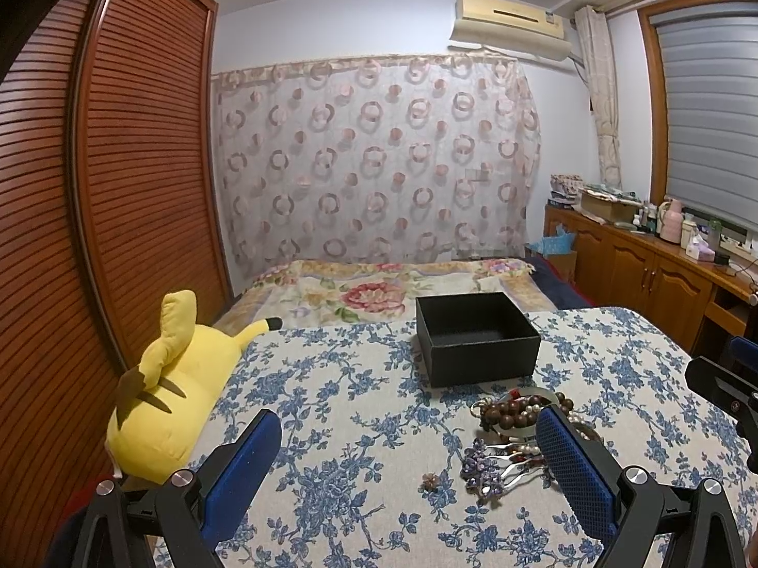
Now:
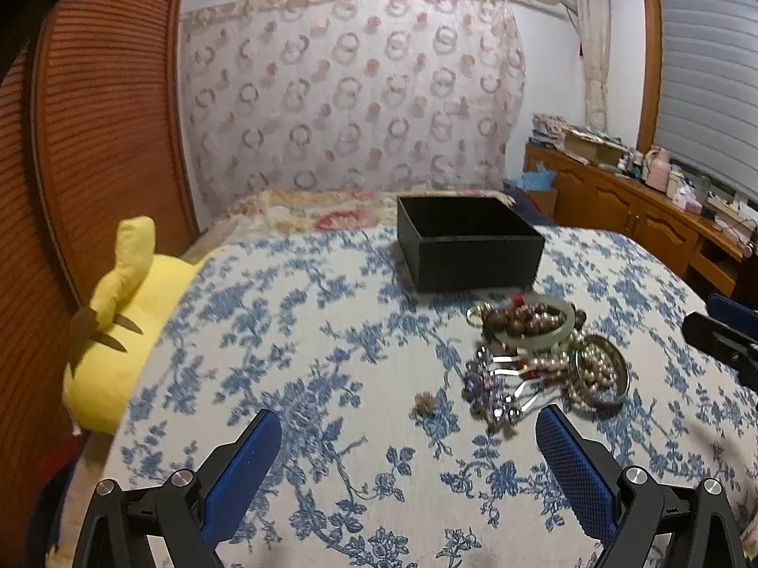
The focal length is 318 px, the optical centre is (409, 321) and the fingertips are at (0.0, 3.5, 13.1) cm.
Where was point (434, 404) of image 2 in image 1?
[438, 481]
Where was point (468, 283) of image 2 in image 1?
[474, 378]
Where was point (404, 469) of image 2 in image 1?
[411, 529]
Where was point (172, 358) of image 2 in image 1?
[225, 433]
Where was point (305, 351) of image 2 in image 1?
[338, 436]
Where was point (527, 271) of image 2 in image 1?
[526, 365]
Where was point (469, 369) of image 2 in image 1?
[467, 455]
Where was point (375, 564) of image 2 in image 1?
out of view
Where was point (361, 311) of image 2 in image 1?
[384, 403]
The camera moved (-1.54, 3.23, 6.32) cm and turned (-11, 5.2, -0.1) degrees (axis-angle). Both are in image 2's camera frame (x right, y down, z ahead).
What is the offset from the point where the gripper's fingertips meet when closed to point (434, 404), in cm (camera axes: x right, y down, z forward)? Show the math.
In image 1: (438, 481)
Lens distortion: too large to triangulate
Estimated depth ≈ 20.4 cm
Right of the camera ≈ 1.7 cm
Down from the camera ≈ 5.5 cm
From the fingertips = (right, down, depth) - fingertips = (1.7, 5.5, 20.4) - (0.0, 3.5, 13.1) = (1.7, 2.0, 7.3) cm
Between the fingers? no
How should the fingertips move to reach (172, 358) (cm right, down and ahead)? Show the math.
In image 1: (225, 433)
Lens distortion: too large to triangulate
Estimated depth ≈ 22.0 cm
Right of the camera ≈ -20.7 cm
Down from the camera ≈ 3.3 cm
From the fingertips = (right, down, depth) - fingertips = (-20.7, 3.3, 22.0) - (0.0, 3.5, 13.1) = (-20.7, -0.2, 8.9) cm
Between the fingers? no
